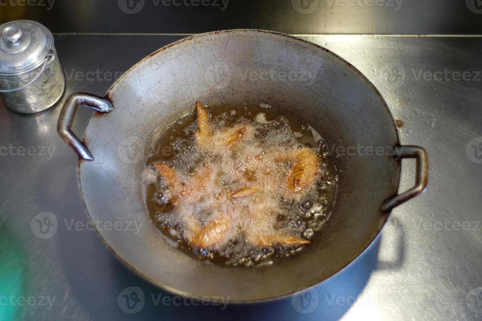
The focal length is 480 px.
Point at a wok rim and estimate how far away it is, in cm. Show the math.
Location: (243, 301)
Endpoints: (135, 272), (349, 63)
Span in pixels = √((349 - 135)² + (272 - 63)²) = 299 px
Actual span ≈ 38.0 cm
Distance from the camera = focal length · actual span / span in pixels = 480 · 38.0 / 299 = 61.0 cm
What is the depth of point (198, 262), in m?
0.688
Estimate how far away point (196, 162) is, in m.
0.790
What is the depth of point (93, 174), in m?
0.690
